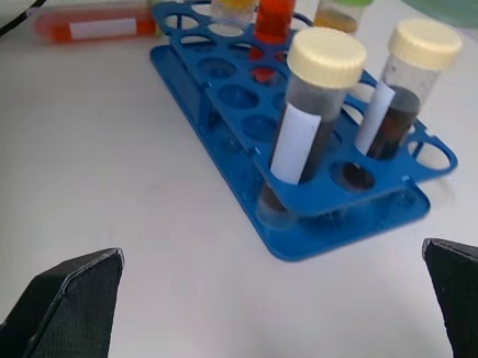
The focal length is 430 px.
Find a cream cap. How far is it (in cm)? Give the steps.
Pixel: (324, 56)
Opposite edges: (292, 46), (361, 70)
Span in pixels = sqrt((361 - 292)**2 + (70 - 46)**2) = 73 px
True span ~ 3.2 cm
Distance = focal length * true span / span in pixels = 430 * 3.2 / 73 = 18.8 cm
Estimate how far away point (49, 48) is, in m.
0.366
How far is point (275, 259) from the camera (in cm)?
26.1
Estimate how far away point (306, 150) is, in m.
0.222
